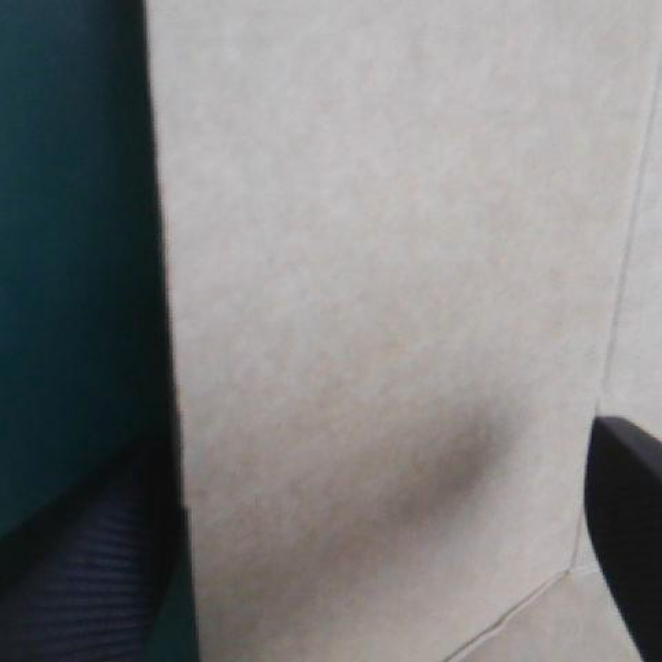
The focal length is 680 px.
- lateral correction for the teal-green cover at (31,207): left
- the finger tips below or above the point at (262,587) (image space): above
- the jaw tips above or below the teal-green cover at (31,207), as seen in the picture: below
